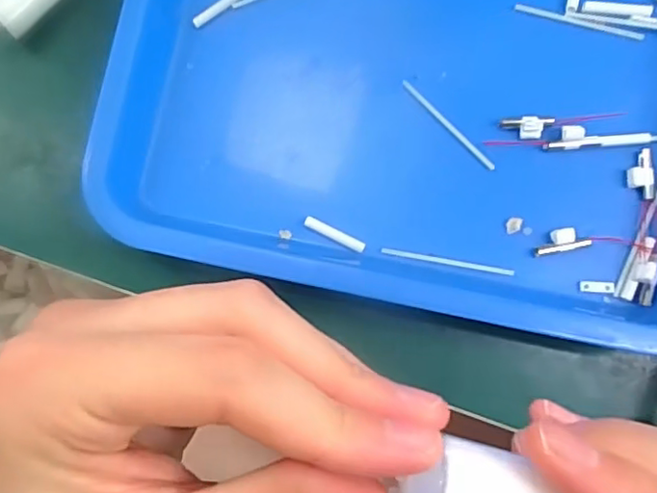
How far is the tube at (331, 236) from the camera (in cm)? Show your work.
Edges: (304, 220), (364, 250)
Physical size ~ 3.2 cm
Apparent size = sqrt((364 - 304)**2 + (250 - 220)**2) = 67 px
Focal length ~ 600 px
Distance from the camera = focal length * physical size / apparent size = 600 * 3.2 / 67 = 28.7 cm
